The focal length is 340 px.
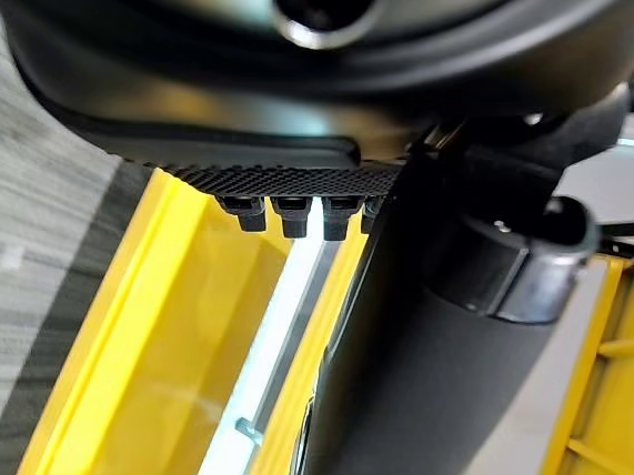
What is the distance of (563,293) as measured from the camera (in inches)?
2.12

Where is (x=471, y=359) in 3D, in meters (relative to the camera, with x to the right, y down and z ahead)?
(0.028, 0.022, 0.059)

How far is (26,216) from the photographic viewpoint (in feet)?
1.846

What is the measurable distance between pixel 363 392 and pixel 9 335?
2.509 ft

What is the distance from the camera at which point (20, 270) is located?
574 millimetres

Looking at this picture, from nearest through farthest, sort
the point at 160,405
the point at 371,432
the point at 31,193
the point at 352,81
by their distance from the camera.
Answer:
the point at 352,81, the point at 371,432, the point at 31,193, the point at 160,405

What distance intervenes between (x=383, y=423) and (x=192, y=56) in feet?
0.249

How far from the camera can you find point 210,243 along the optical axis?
674mm

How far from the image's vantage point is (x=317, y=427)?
8.6 cm

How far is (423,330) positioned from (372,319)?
0.010m

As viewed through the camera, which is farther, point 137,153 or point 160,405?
point 160,405

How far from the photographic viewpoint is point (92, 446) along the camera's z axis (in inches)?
22.36

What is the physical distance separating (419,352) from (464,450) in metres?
0.027

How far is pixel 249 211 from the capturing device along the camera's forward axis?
0.161m

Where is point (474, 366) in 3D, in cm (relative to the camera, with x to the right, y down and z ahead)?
(2.9, 2.4, 6.0)

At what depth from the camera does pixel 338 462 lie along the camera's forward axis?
0.081 meters

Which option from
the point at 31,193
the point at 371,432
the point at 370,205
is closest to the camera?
the point at 371,432

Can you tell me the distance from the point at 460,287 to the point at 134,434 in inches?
31.46

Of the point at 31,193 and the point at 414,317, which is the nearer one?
the point at 414,317

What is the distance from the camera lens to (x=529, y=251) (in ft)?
0.167

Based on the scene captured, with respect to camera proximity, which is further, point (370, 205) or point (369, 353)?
point (370, 205)

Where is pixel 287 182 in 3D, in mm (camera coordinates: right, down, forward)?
(-8, -15, 93)
